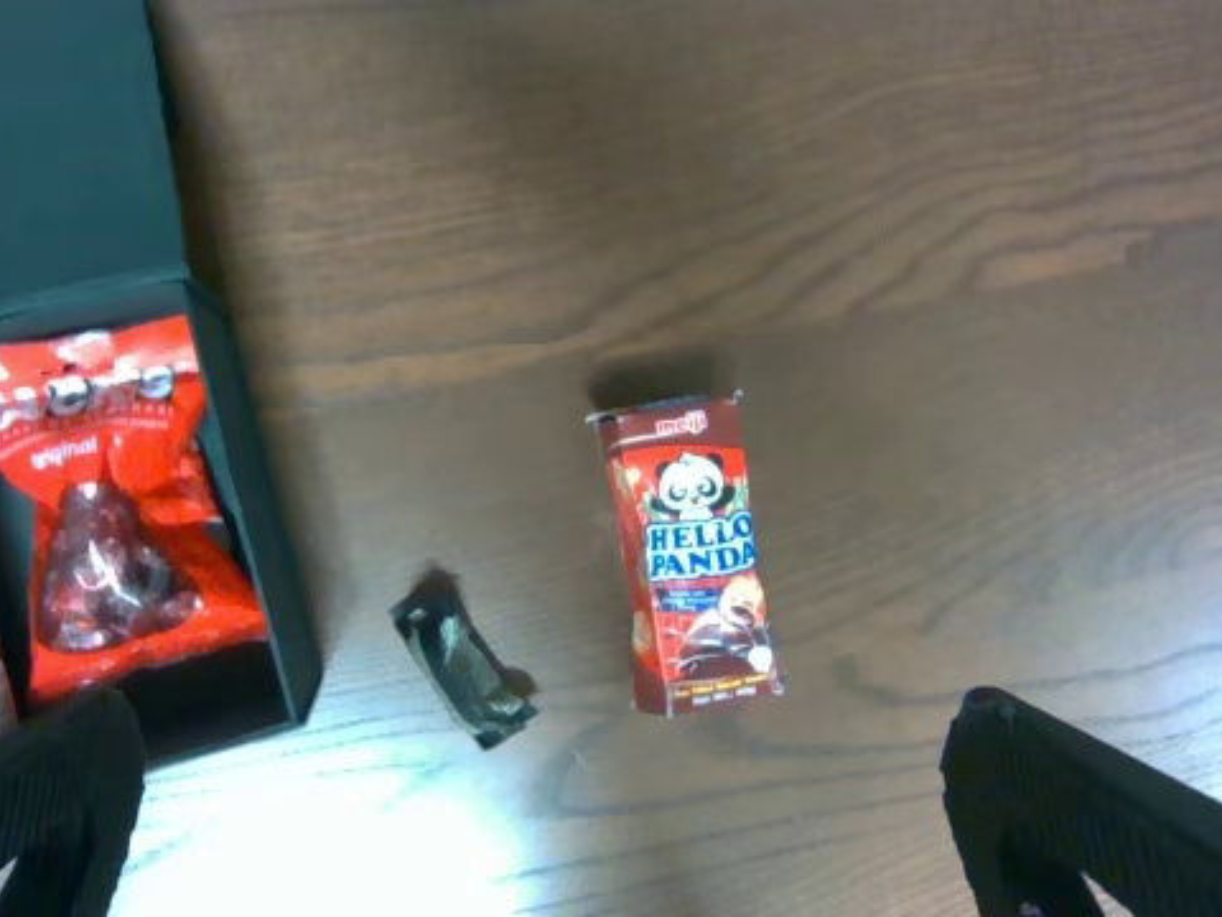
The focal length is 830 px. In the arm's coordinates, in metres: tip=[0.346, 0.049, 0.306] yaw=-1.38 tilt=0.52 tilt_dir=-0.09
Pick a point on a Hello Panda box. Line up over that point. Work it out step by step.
Hello Panda box: pixel (675, 449)
Spot straight below the gripper: (440, 571)
Gap right in the image ≈ 0.103 m
Gap up in the image ≈ 0.059 m
Image right, in the arm's axes = (cos(yaw), sin(yaw)) = (cos(-1.38), sin(-1.38)) = (0.190, -0.982)
Image up, in the arm's axes = (-sin(yaw), cos(yaw)) = (0.982, 0.190)
Move = gap right * image right + gap up * image up = 0.103 * (0.190, -0.982) + 0.059 * (0.982, 0.190) = (0.078, -0.090) m
New position = tip + move = (0.346, 0.049) + (0.078, -0.090) = (0.424, -0.041) m
Length of the move = sqrt(0.078^2 + (-0.090)^2) = 0.119 m
Already lined up (within 0.02 m)? 0.119 >= 0.02, so no
